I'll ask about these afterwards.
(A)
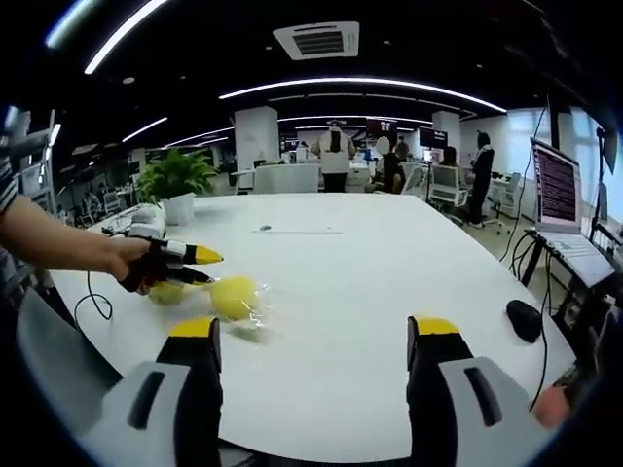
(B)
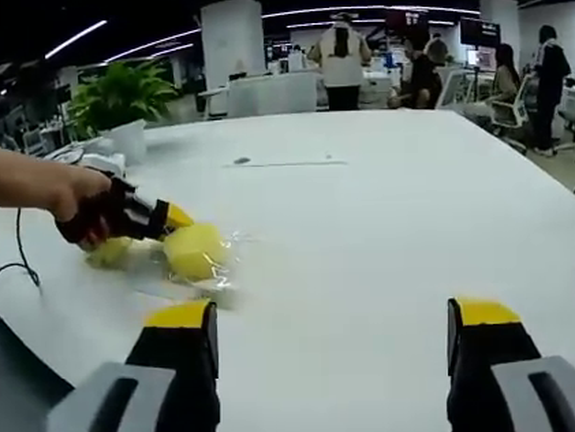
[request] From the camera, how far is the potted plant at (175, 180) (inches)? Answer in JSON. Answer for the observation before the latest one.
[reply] {"result_in": 26.9}
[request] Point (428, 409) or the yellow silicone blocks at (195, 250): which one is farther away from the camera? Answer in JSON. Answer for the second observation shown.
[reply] {"result": "yellow silicone blocks at (195, 250)"}
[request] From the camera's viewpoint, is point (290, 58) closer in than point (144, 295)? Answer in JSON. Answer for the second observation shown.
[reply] {"result": false}
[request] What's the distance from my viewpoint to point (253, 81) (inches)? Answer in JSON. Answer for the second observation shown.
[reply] {"result_in": 49.6}
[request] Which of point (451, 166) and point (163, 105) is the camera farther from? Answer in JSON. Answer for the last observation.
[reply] {"result": "point (163, 105)"}
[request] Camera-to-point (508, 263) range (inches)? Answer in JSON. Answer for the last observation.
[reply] {"result_in": 10.1}
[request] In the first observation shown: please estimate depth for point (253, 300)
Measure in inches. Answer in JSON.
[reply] {"result_in": 11.9}
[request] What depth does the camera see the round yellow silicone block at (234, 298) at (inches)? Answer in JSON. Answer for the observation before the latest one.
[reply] {"result_in": 11.2}
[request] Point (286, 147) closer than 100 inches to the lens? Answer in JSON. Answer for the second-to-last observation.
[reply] {"result": false}
